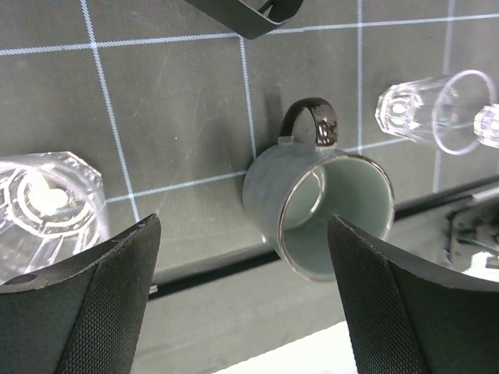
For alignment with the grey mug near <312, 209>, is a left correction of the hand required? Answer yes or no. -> No
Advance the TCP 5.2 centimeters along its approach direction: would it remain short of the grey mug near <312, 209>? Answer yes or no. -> Yes
